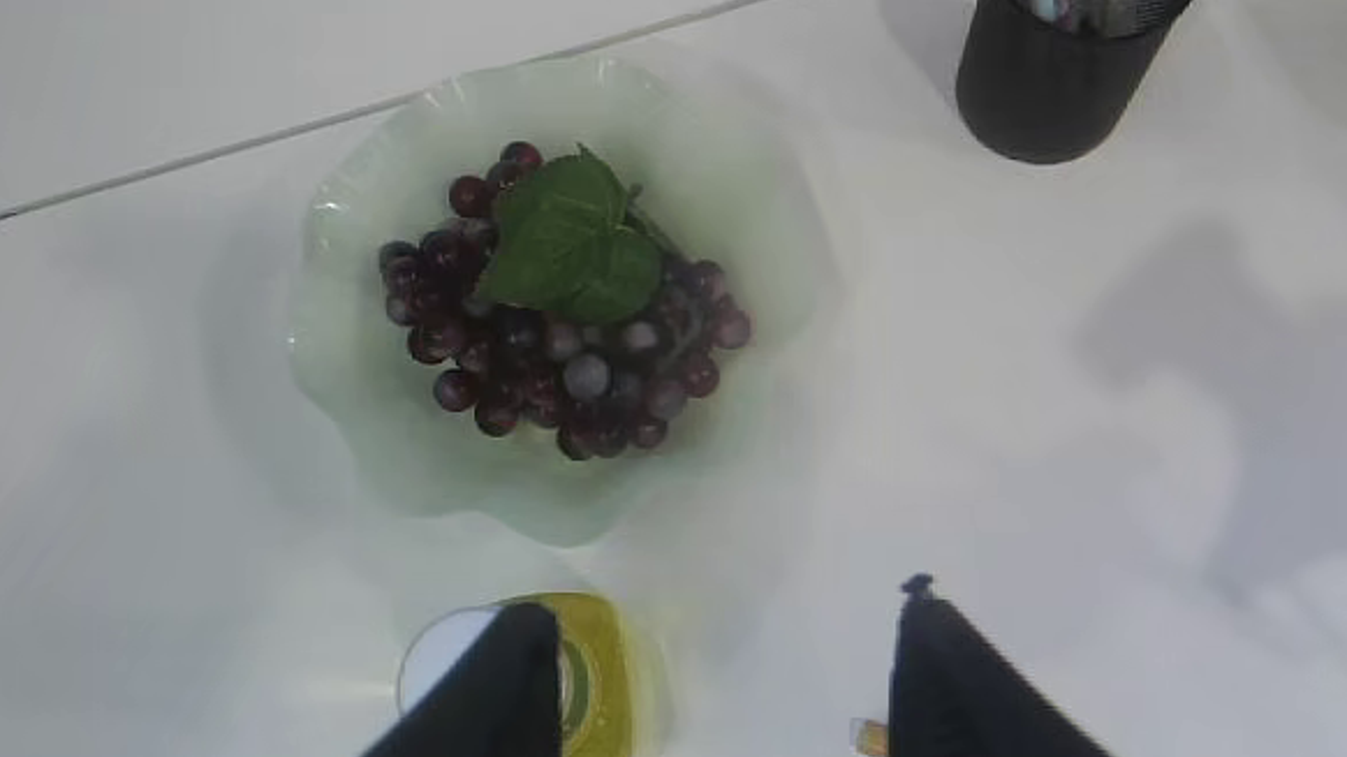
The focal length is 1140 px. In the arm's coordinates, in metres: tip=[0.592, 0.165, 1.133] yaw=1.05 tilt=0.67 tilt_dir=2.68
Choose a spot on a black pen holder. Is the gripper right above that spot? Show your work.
Black pen holder: at (1042, 86)
Where the gripper would land: (755, 730)
Error right in the picture ≈ 0.125 m
Error up in the picture ≈ 0.262 m
Picture right, in the arm's axes = (cos(yaw), sin(yaw)) = (cos(1.05), sin(1.05)) = (0.498, 0.867)
Picture up, in the arm's axes = (-sin(yaw), cos(yaw)) = (-0.867, 0.498)
Move = error right · picture right + error up · picture up = 0.125 · (0.498, 0.867) + 0.262 · (-0.867, 0.498) = (-0.165, 0.239) m
Target = tip + move = (0.592, 0.165) + (-0.165, 0.239) = (0.427, 0.404) m
Length of the move = √((-0.165)² + 0.239²) = 0.290 m
Lined up (within 0.02 m)? 0.290 ≥ 0.02, so no
